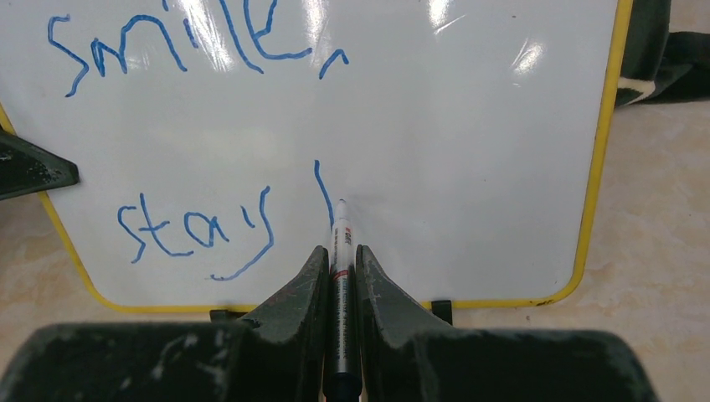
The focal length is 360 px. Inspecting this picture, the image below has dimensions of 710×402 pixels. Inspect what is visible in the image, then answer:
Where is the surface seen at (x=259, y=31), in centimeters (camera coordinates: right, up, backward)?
(-5.0, 9.0, -18.8)

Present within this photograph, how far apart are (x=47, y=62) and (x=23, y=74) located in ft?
0.06

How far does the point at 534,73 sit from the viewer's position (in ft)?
0.60

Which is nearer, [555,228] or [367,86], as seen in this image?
[367,86]

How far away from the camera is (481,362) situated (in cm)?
3.2

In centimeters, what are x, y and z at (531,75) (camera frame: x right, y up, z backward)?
(9.0, 6.5, -18.4)

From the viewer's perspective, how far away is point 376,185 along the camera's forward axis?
0.22 metres

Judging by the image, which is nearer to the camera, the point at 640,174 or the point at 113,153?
the point at 113,153

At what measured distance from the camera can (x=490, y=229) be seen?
0.22 meters

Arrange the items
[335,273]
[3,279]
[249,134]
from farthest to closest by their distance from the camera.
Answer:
[3,279]
[249,134]
[335,273]

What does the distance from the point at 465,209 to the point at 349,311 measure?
13.7 cm

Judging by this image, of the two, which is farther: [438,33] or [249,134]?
[249,134]

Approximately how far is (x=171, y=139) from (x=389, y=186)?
5.36 inches

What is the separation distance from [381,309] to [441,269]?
0.16 meters

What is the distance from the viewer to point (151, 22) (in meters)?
0.19

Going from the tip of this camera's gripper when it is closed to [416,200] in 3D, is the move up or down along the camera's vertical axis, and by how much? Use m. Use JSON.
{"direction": "up", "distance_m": 0.022}

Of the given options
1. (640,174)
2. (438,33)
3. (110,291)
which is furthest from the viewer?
(640,174)

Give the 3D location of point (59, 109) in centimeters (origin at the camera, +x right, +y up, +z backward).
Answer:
(-18.0, 5.7, -21.7)

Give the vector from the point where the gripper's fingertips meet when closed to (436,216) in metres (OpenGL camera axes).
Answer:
(0.054, 0.013, -0.074)

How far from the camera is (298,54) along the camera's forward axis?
0.19 metres

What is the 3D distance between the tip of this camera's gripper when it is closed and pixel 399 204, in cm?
8.2

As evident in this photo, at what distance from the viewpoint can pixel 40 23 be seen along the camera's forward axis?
7.65 inches

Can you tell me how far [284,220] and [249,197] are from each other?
0.087ft

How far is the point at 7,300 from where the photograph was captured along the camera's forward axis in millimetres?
318

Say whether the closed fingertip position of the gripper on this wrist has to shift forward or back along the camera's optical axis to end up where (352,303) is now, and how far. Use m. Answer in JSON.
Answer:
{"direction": "back", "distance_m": 0.042}

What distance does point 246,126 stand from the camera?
0.21 m

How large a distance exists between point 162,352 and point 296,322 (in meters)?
0.04
